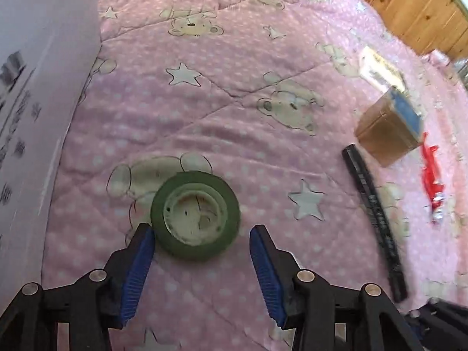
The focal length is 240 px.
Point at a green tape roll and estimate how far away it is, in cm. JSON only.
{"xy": [196, 210], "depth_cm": 13.2}
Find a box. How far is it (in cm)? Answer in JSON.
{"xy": [390, 128], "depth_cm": 14.8}
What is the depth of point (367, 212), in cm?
14.8
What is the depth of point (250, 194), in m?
0.14
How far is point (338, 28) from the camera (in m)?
0.26
